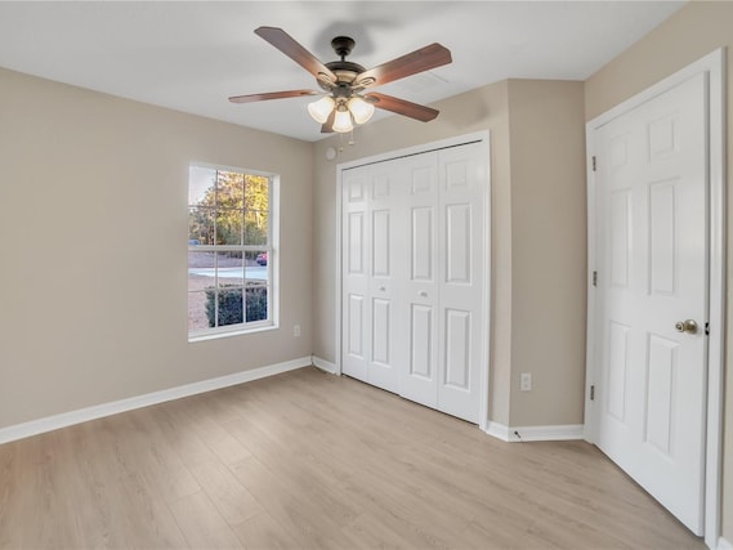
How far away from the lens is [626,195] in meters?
2.13

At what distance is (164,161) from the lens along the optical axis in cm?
305

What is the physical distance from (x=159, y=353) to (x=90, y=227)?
1.14 meters

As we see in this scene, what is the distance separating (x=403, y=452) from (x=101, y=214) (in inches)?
111

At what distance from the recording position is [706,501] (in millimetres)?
1639

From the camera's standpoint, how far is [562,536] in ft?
5.51

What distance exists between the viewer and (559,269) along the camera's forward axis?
8.22 ft

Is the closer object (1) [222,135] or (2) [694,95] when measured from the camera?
(2) [694,95]

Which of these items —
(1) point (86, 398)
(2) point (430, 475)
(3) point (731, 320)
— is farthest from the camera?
(1) point (86, 398)

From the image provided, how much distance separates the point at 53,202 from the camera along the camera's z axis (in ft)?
8.38

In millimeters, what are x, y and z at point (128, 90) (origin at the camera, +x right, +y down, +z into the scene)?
(-1788, -1383, 2708)

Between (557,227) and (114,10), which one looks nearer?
(114,10)

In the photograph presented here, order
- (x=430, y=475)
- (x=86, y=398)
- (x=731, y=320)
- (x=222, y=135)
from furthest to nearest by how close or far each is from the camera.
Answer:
(x=222, y=135) → (x=86, y=398) → (x=430, y=475) → (x=731, y=320)

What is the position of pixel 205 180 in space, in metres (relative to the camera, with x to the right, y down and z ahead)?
(-1.53, -0.89, 3.44)

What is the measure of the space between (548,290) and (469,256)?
588 millimetres

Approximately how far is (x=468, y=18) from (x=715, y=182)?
4.52 ft

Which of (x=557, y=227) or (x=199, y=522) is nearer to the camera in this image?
(x=199, y=522)

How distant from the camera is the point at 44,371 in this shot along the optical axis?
2560 mm

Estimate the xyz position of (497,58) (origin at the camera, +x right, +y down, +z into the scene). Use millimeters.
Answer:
(806, -1328, 2236)

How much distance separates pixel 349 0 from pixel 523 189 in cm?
157

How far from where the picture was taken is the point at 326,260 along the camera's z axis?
3.98 meters

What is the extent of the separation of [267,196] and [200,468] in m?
2.62

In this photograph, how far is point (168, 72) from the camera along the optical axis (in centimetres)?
243
